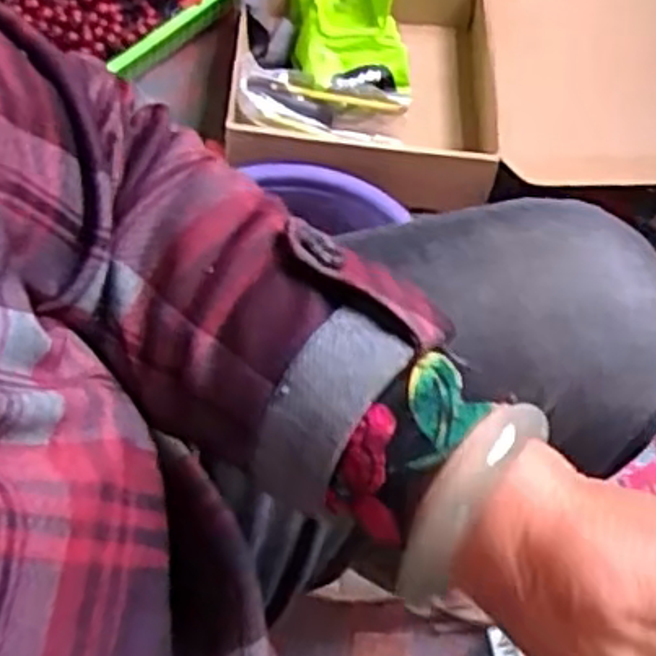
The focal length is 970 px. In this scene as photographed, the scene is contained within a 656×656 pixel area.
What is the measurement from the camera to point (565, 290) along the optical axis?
44.2 centimetres

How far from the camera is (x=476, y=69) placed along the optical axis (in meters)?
1.219

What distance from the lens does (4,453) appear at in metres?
0.275

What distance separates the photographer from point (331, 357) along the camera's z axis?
318 millimetres

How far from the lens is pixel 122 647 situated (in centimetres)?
30.5

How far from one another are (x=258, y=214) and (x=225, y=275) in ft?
0.102

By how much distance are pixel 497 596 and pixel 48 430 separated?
5.37 inches

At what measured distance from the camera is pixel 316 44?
1046 mm

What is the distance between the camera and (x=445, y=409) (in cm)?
31.0

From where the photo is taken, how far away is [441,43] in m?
1.223

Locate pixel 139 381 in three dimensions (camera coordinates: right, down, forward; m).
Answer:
(-0.065, 0.018, 0.352)

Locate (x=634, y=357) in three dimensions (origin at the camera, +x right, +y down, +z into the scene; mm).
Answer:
(145, 14, 447)

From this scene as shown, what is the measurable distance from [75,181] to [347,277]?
0.311ft

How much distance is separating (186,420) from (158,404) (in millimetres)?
12

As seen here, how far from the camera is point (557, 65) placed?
3.647ft

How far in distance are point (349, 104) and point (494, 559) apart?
783 millimetres

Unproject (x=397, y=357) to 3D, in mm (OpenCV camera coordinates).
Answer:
(24, 9, 318)
